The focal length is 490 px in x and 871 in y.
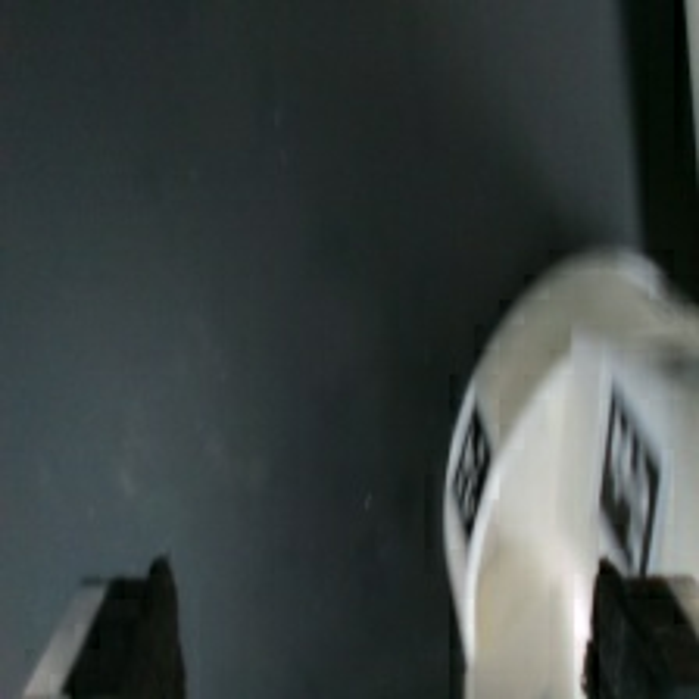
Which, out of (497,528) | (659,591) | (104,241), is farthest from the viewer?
(497,528)

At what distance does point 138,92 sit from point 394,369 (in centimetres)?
9.5

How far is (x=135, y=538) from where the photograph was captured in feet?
0.595

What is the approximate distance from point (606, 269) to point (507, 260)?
3.1cm

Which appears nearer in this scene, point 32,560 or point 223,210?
point 223,210

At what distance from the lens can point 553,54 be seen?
0.154 metres

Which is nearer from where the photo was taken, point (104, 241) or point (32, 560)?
point (104, 241)

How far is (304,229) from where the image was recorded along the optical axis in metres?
0.160

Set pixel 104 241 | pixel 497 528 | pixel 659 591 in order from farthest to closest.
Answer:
pixel 497 528 > pixel 104 241 > pixel 659 591

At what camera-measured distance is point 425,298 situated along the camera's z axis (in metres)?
0.168

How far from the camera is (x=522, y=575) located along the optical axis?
17.1 cm

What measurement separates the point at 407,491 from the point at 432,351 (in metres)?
0.033

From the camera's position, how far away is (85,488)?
0.175m

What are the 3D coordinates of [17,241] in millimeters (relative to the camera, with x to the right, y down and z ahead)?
(-105, -18, 154)

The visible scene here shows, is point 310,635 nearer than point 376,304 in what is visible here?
No

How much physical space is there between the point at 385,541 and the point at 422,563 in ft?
0.054

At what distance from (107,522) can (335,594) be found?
85mm

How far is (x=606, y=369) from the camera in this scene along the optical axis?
0.127m

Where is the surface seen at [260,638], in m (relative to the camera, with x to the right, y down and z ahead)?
(-0.037, 0.066, 0.196)

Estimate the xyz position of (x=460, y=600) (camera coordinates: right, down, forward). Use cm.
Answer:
(3.6, 5.0, 16.9)

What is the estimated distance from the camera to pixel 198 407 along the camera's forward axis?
171mm

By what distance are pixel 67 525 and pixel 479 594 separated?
147 mm

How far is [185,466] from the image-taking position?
17.6 cm
